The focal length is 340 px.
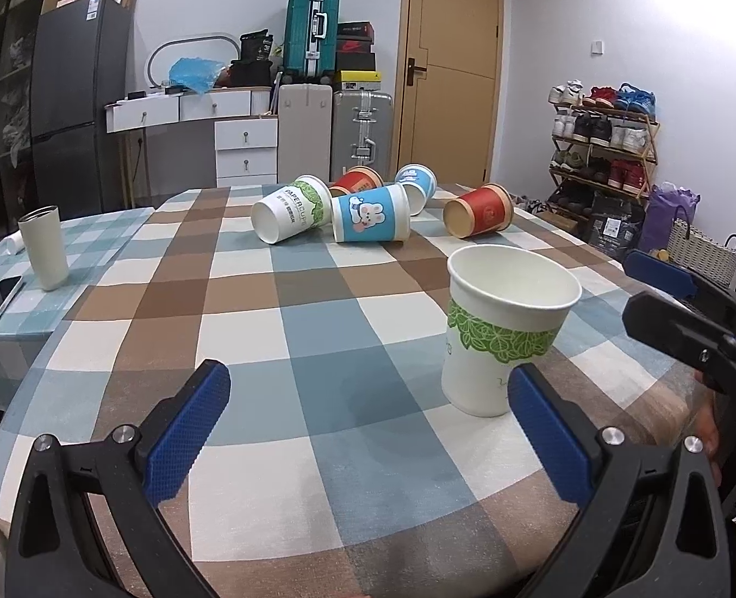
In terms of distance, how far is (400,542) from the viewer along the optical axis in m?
0.116

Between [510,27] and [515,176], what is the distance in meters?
1.412

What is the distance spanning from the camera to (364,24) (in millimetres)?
1520

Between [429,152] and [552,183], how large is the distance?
1.001m

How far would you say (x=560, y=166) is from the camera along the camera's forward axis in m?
1.677

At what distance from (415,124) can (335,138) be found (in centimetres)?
90.8

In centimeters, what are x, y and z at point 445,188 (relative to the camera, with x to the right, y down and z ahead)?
(17.7, -24.8, 71.7)

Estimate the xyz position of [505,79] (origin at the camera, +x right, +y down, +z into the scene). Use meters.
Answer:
(1.207, -1.871, 2.249)

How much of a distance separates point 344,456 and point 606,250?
65.68 inches

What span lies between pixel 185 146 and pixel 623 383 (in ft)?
7.677

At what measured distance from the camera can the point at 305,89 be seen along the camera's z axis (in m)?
1.505

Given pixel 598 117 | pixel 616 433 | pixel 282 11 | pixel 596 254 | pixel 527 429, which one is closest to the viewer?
pixel 616 433

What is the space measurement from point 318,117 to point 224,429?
5.897 ft

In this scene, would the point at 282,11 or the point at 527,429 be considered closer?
the point at 527,429

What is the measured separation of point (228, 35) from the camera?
1460mm

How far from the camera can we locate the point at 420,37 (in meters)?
1.908

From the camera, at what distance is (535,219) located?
55.9 cm

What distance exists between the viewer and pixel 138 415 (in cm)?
15.4

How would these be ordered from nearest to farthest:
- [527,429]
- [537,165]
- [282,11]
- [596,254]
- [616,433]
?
[616,433] → [527,429] → [596,254] → [282,11] → [537,165]

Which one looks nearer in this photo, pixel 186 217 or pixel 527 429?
pixel 527 429

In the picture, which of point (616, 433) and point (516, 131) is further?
point (516, 131)

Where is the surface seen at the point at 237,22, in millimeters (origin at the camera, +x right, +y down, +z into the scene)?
(-856, -1754, 1472)

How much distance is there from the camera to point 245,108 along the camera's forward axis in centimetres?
147.2
